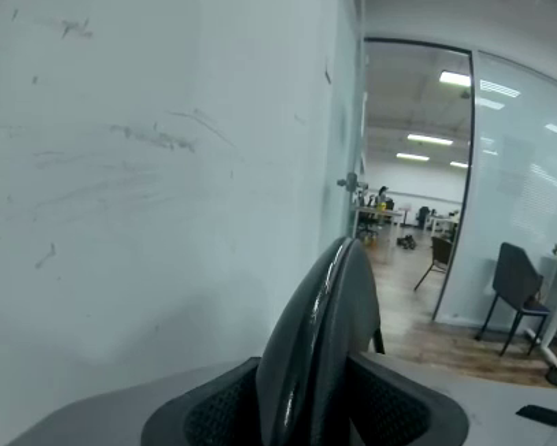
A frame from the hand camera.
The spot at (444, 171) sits 4122 millimetres from the camera.
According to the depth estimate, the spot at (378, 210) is 4225 millimetres from the camera.
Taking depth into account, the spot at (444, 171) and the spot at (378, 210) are 2063 millimetres apart.
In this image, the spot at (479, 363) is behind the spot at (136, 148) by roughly 648 millimetres.
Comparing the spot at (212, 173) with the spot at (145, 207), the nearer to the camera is the spot at (145, 207).
